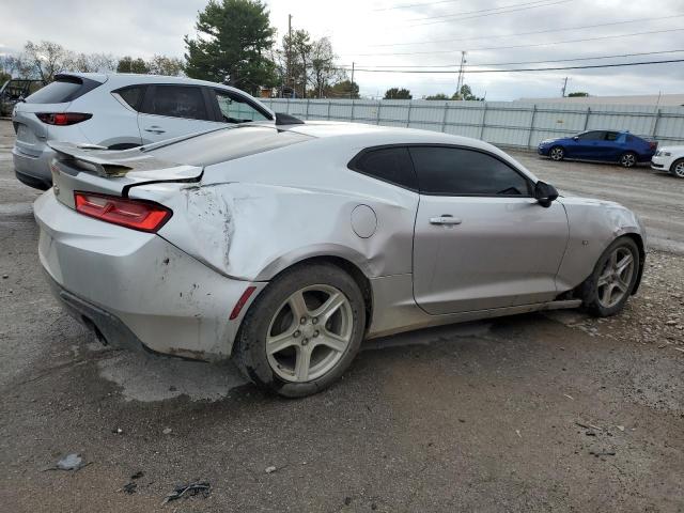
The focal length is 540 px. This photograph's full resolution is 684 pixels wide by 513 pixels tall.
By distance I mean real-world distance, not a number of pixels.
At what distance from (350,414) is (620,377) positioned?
6.26ft

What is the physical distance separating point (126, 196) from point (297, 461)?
148 cm

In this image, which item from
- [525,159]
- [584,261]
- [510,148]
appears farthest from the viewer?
[510,148]

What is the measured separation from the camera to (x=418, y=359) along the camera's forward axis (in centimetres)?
357

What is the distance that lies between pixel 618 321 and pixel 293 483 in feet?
11.2

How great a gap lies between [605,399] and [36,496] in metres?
3.02

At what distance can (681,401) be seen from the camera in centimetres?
331

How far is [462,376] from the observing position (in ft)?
11.1

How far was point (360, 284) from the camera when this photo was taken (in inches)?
121

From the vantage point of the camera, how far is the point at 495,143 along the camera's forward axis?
2975 cm

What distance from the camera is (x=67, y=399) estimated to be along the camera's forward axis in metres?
2.85

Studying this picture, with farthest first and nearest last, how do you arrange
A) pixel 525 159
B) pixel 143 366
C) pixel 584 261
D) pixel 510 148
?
pixel 510 148, pixel 525 159, pixel 584 261, pixel 143 366

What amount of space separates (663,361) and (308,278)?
109 inches

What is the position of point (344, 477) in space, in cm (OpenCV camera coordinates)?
(1, 98, 239)

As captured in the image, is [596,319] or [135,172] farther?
[596,319]

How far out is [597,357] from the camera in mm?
3828

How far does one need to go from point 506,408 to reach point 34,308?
336 cm

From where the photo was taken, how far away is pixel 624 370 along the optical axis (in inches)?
144

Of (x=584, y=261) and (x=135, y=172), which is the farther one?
(x=584, y=261)

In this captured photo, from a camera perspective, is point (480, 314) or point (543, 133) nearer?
point (480, 314)

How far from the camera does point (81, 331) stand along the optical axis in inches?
143

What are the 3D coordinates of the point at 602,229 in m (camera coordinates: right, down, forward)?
(2.07, -0.22, 4.29)

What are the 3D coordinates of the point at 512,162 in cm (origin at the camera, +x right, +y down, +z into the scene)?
(122, -67, 384)
